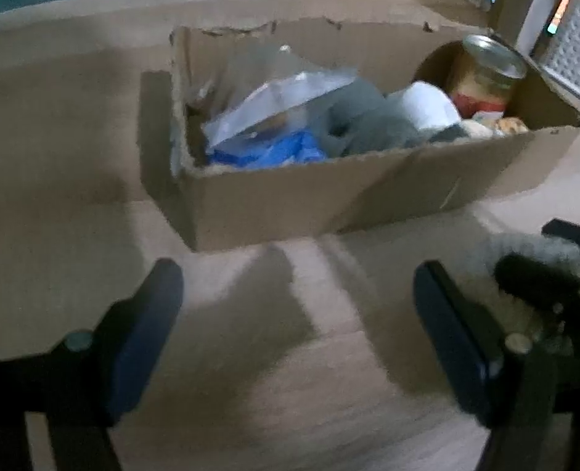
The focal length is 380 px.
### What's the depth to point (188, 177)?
5 in.

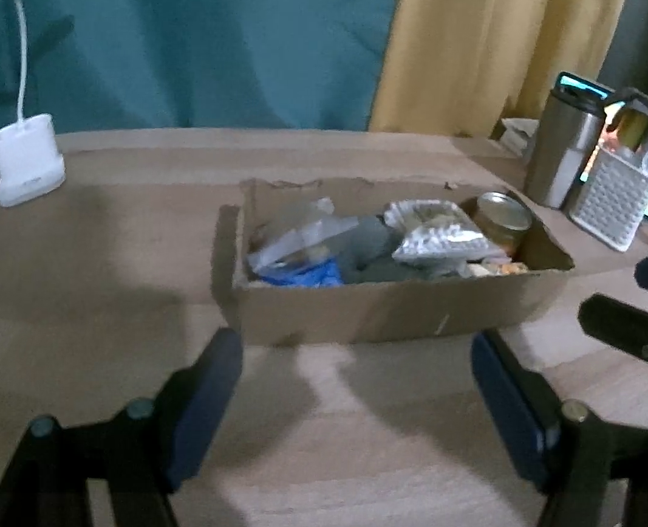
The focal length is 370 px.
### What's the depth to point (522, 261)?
12 in.

